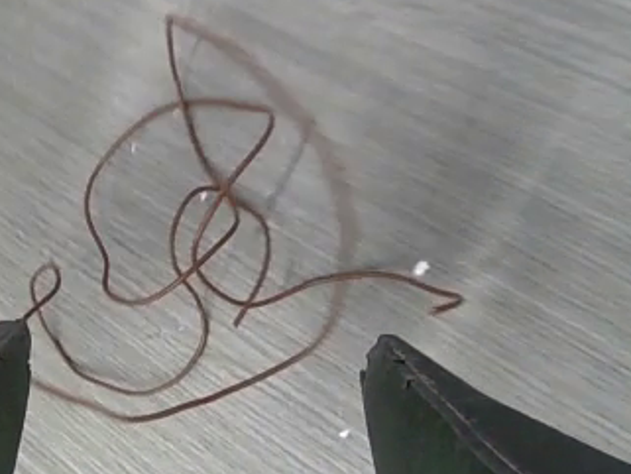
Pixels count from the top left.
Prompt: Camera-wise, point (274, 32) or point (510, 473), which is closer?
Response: Point (510, 473)

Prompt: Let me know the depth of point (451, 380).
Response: Around 0.117 metres

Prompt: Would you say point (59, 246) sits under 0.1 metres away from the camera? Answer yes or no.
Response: No

